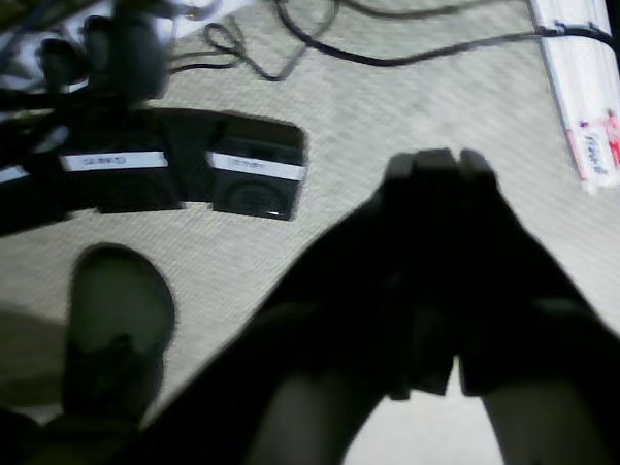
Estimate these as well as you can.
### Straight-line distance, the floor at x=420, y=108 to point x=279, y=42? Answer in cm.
Somewhere around 15.4 cm.

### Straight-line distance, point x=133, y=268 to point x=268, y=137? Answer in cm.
Somewhere around 26.6 cm.

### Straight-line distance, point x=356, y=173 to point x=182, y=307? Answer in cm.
Somewhere around 32.3 cm.

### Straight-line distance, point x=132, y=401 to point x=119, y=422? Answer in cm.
Somewhere around 2.7 cm.

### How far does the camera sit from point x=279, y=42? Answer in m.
Depth: 0.557 m.

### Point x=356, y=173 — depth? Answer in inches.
The camera is 25.0 in from point x=356, y=173.

